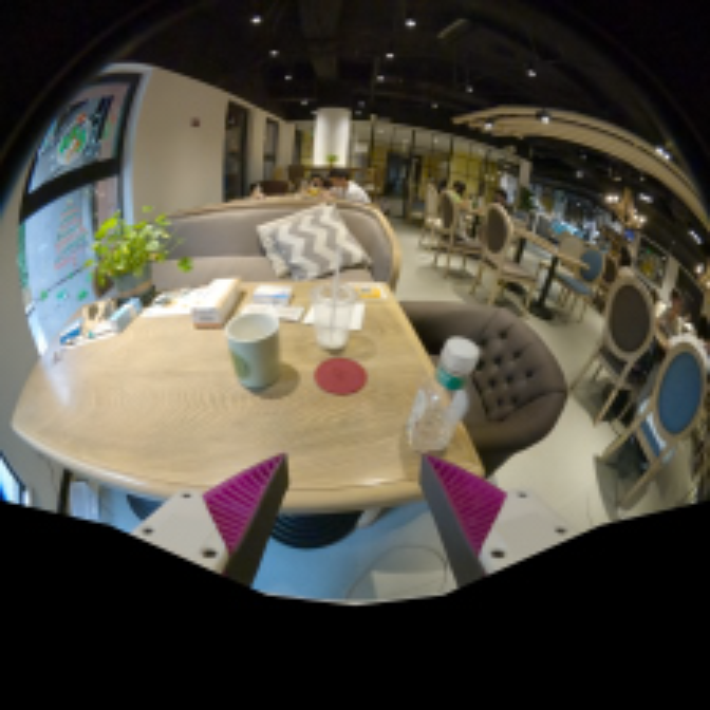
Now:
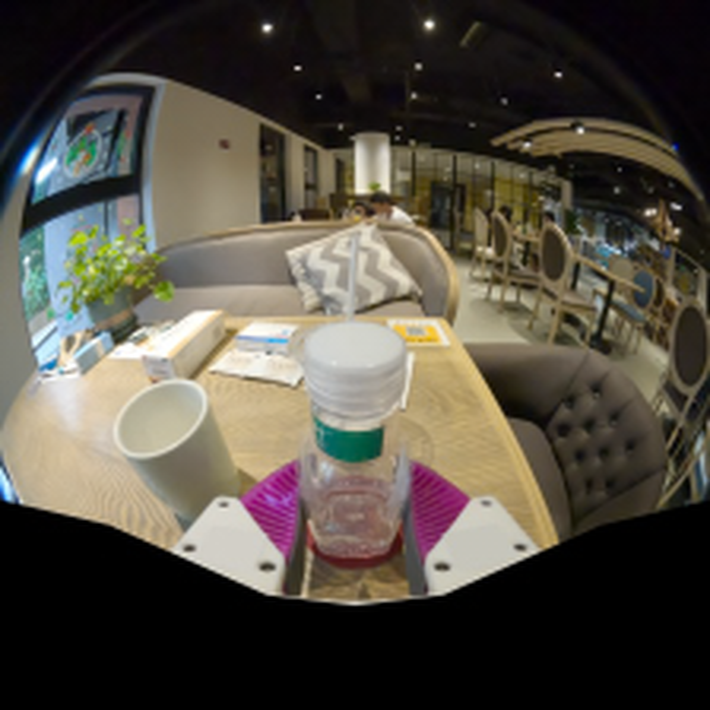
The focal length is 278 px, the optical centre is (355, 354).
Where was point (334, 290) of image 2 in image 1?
[300, 259]
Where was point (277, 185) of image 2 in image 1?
[238, 157]
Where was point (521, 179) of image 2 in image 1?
[479, 154]
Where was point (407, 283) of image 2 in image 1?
[359, 254]
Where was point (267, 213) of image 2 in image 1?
[228, 185]
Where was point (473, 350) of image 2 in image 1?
[407, 304]
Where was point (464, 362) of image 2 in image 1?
[395, 310]
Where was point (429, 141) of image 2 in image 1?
[390, 116]
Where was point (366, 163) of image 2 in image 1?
[325, 136]
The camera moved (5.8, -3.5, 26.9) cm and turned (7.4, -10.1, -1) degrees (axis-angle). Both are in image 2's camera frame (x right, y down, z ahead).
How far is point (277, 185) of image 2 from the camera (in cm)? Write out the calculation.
Same point in image 1: (238, 157)
Lens distortion: too large to triangulate
Depth by eye ≈ 371.8 cm
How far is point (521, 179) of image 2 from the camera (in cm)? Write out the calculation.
Same point in image 1: (479, 154)
Lens distortion: too large to triangulate
Depth by eye ≈ 446.8 cm
